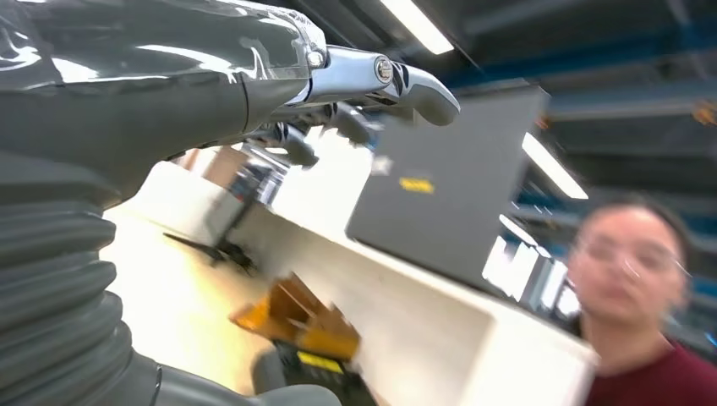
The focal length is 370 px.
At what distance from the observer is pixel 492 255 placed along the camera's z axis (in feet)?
1.37
